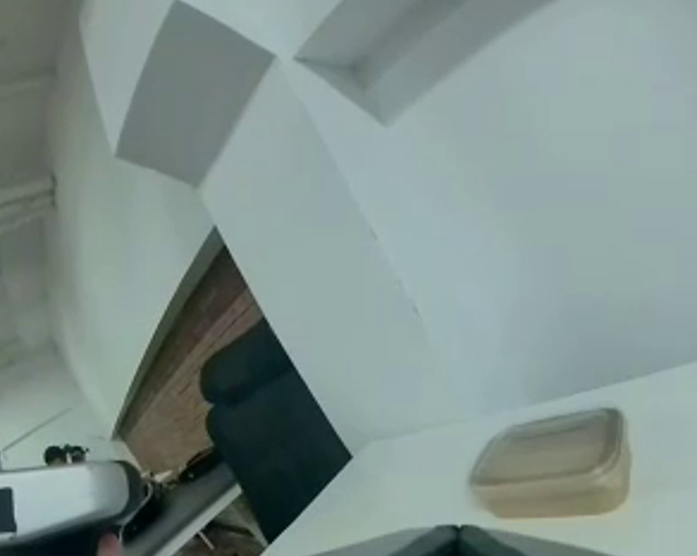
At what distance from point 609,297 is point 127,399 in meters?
3.240

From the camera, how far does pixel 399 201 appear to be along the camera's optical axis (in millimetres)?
661

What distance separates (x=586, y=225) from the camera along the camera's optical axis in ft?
1.700

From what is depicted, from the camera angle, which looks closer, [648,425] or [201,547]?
[648,425]

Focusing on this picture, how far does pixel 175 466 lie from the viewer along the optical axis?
9.479 feet

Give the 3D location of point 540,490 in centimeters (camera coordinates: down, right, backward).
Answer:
(18.2, 15.8, -24.2)

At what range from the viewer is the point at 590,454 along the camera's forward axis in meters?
0.235

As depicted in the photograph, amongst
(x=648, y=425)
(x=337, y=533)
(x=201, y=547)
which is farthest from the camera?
(x=201, y=547)

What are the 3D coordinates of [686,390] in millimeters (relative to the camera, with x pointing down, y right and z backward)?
(111, 367, -268)

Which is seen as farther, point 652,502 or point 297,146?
point 297,146

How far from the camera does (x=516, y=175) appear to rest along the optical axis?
58.3 cm

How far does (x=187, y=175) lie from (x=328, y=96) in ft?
1.310

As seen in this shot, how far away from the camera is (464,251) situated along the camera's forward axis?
2.258 ft

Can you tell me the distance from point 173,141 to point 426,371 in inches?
27.92

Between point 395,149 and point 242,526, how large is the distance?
268.1 cm

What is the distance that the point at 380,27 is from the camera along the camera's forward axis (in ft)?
2.150

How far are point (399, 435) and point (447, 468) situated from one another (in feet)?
0.758

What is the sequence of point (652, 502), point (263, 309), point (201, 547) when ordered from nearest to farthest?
point (652, 502), point (263, 309), point (201, 547)

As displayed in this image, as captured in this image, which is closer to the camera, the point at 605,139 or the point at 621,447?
the point at 621,447

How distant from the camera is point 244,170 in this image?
0.760m

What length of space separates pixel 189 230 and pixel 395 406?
812 mm

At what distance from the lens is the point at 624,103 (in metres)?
0.437

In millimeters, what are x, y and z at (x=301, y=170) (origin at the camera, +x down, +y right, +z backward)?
(-186, -83, -653)
